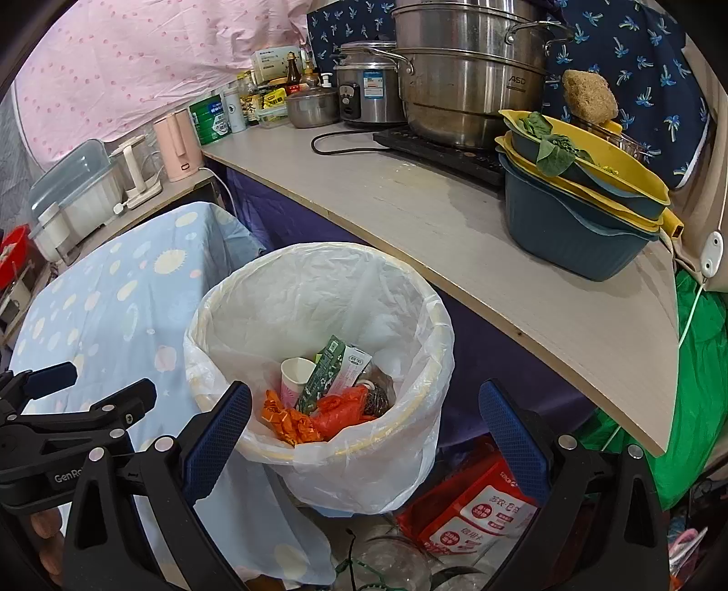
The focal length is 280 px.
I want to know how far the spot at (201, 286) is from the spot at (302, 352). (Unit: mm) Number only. 187
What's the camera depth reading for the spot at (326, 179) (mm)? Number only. 432
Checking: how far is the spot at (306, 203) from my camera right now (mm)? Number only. 395
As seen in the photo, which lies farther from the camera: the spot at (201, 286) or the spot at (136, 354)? spot at (201, 286)
